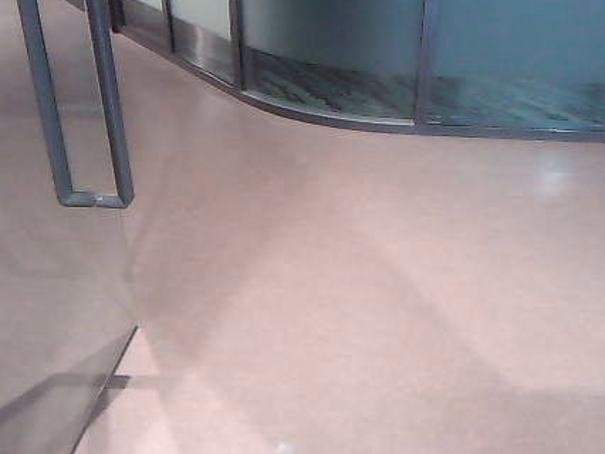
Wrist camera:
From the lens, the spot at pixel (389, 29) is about 8.4ft away.
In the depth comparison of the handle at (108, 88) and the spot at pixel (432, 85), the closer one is the handle at (108, 88).
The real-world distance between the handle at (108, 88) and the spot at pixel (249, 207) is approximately 3.2ft.
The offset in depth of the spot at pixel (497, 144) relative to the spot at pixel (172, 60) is -2.6ft.
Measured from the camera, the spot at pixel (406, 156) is 8.2ft away.
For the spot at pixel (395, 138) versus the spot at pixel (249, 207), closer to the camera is the spot at pixel (249, 207).
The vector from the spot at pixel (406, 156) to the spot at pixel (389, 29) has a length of 1.7ft.
